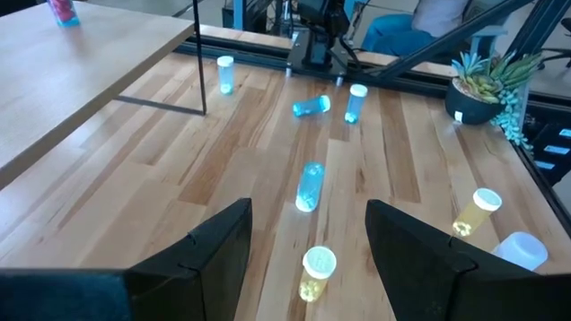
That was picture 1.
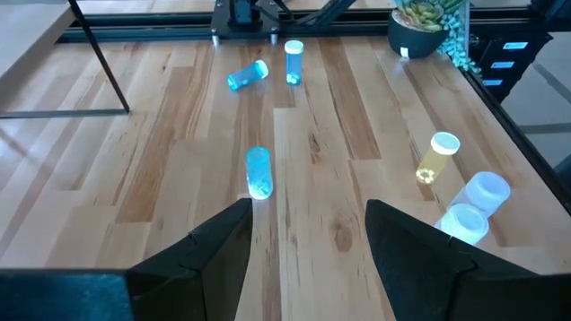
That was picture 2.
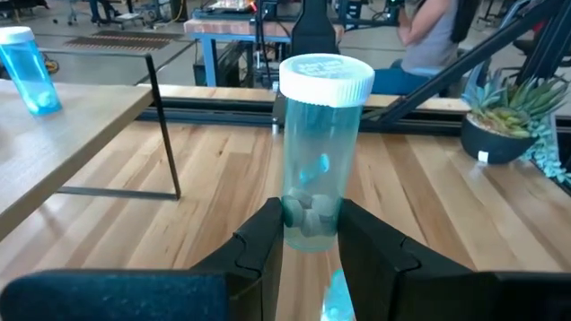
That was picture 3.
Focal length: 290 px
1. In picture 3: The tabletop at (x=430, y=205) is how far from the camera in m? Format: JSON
{"result_m": 0.365}
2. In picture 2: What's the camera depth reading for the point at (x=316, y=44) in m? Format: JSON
{"result_m": 0.532}
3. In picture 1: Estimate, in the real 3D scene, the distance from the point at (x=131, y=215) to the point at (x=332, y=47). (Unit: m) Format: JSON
{"result_m": 0.474}
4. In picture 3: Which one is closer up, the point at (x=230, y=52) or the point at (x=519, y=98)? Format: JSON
{"result": "point at (x=519, y=98)"}
